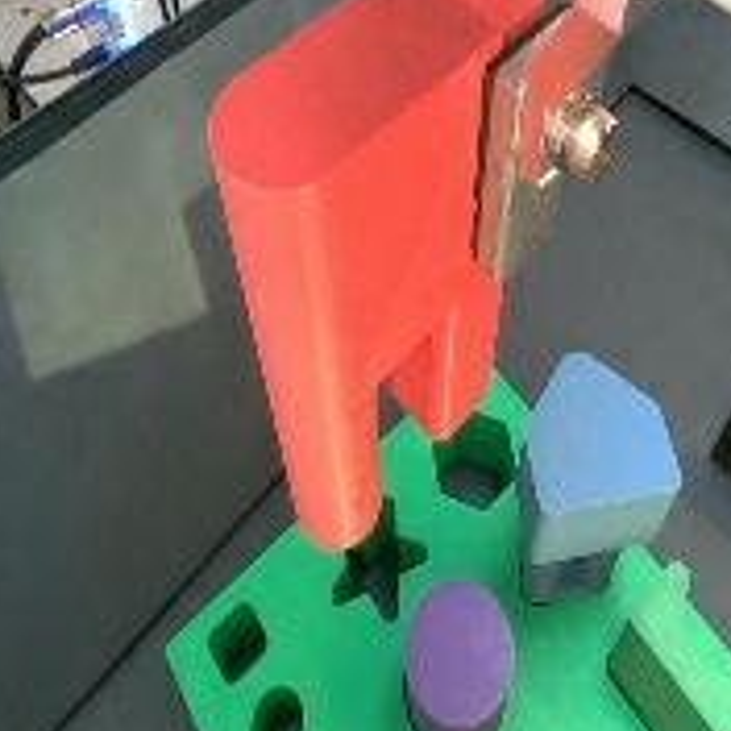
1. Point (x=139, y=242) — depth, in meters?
Approximately 0.402 m.
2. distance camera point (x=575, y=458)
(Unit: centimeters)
Approximately 27.7 cm.
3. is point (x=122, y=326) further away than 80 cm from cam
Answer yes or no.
No.
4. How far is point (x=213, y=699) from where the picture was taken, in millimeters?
Approximately 349 mm.
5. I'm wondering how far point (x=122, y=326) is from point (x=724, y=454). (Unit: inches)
Approximately 15.5 in.
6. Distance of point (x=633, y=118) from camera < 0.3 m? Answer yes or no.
No.
